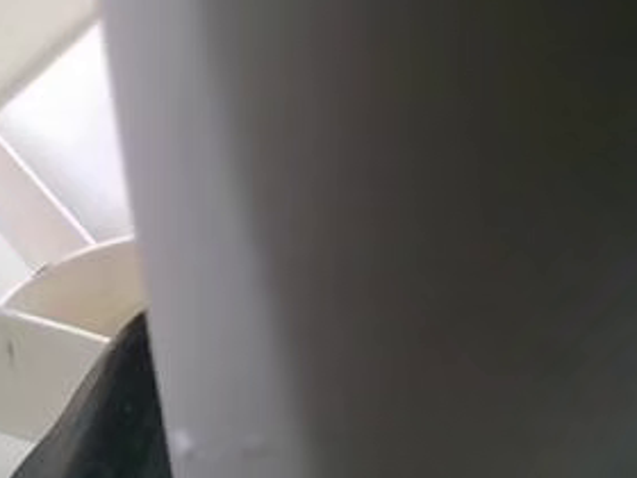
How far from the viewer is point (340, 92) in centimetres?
4.8

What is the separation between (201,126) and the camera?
53mm

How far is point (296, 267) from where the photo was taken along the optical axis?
0.054m

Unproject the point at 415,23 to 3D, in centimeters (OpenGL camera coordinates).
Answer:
(0.5, 1.1, -4.5)

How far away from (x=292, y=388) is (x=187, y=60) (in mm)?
21

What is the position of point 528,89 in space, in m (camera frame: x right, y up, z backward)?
(0.011, 0.007, -0.045)

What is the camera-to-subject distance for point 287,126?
50mm

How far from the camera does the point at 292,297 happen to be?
0.181 feet

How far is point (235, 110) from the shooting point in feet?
0.169

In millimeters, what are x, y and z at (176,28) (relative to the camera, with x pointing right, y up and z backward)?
(-8, 12, -52)

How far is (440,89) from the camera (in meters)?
0.046

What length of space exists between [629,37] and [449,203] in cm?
1.2

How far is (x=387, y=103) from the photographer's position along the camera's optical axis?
4.8 cm

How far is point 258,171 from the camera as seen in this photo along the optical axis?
5.3 cm
